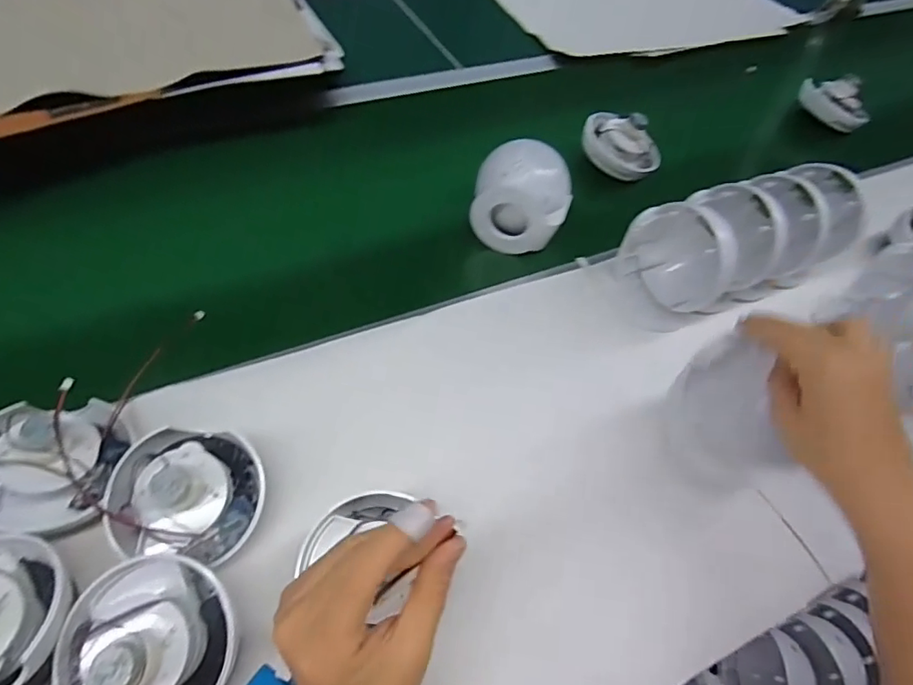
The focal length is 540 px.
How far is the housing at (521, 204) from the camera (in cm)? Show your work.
Opposite edges: (520, 138), (520, 255)
Physical size ≈ 13.6 cm
Apparent size = 255 - 138 = 117 px
Depth = focal length * physical size / apparent size = 540 * 13.6 / 117 = 62.8 cm
